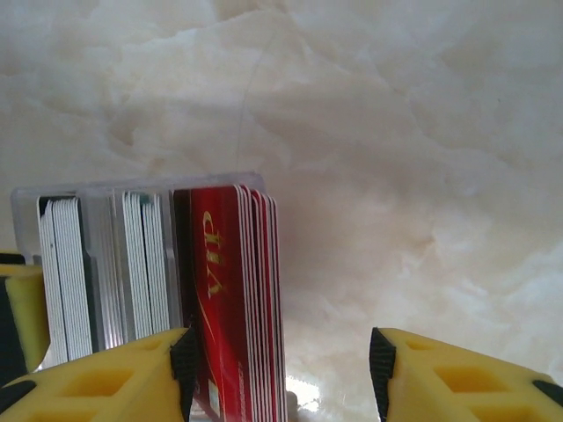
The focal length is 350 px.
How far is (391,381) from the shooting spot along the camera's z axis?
0.08m

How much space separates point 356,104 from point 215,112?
0.07 metres

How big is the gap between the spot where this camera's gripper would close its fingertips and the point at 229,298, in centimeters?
2.0

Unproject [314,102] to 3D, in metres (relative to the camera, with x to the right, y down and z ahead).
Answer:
(0.015, -0.053, 0.163)

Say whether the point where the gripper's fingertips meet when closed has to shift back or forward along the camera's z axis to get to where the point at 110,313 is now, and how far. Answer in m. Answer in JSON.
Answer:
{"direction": "forward", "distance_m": 0.027}

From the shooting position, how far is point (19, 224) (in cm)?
18.0

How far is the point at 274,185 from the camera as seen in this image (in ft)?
0.55

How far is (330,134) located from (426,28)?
0.06m

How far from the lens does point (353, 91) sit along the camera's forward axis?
161mm

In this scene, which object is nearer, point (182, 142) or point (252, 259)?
point (252, 259)

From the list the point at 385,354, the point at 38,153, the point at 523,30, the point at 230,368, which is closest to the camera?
the point at 385,354

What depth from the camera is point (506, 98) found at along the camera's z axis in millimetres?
156

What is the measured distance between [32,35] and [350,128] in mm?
164

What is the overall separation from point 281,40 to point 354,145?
0.06m

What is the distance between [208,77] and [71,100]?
0.07 meters

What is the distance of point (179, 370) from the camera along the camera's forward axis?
0.08 metres

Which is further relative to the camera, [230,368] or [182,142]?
[182,142]

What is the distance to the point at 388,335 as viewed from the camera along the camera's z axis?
82 mm

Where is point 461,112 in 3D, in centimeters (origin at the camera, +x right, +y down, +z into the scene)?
(8.3, -4.7, 15.8)

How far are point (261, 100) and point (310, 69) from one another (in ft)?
0.09

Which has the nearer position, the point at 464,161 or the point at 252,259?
the point at 252,259

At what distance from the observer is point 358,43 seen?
0.16 m

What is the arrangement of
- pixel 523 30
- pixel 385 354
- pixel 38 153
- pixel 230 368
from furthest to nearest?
pixel 38 153
pixel 523 30
pixel 230 368
pixel 385 354

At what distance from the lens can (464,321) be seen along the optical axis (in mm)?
166

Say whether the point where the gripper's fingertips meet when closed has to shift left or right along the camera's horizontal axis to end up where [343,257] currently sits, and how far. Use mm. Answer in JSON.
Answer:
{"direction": "right", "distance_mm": 29}

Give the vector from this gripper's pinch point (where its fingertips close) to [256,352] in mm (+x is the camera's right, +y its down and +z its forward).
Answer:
(-8, 3, 3)

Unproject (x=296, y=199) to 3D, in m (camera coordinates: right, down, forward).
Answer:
(0.007, -0.008, 0.167)
